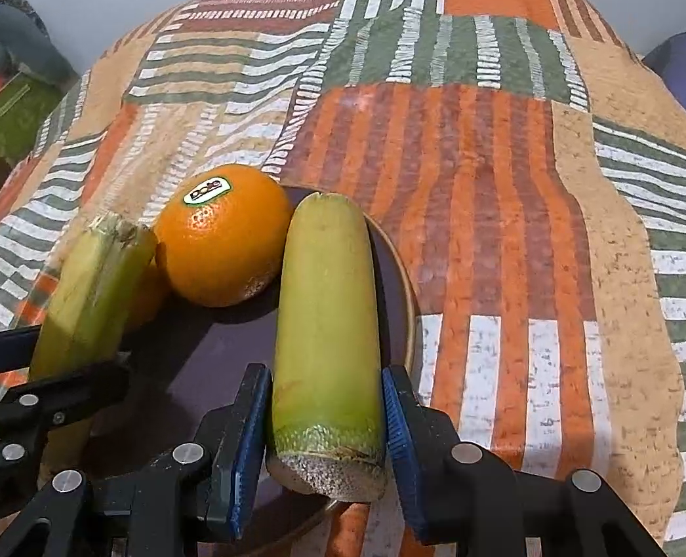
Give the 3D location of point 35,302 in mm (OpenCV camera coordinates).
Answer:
(-214, 17, 223)

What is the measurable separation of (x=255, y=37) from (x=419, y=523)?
0.409 meters

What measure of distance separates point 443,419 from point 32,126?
63.23 inches

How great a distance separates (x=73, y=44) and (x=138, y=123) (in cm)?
128.7

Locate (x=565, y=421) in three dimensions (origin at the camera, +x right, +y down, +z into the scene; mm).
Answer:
(76, 48, 117)

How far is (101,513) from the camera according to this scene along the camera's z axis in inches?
2.27

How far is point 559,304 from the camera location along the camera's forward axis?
148 mm

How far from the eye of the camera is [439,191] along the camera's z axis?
201mm

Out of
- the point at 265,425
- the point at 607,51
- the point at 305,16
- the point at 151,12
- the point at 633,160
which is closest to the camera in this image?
the point at 265,425

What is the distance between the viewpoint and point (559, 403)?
0.123 meters

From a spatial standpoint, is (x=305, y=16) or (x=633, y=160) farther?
(x=305, y=16)

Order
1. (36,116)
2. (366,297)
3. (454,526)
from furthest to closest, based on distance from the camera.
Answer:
(36,116)
(366,297)
(454,526)

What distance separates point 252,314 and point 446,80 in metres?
0.203

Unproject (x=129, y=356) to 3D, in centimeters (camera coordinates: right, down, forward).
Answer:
(-10.8, 4.0, 18.3)

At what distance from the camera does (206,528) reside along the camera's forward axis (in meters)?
0.061

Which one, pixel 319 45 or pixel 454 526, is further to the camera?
pixel 319 45

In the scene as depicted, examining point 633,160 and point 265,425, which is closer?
point 265,425

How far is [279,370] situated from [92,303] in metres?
0.078

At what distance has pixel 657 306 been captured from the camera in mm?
134

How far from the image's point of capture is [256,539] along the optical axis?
109mm

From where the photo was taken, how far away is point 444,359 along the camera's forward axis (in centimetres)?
14.7

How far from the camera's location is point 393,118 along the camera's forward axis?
24.8cm

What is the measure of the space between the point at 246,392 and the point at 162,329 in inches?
4.35
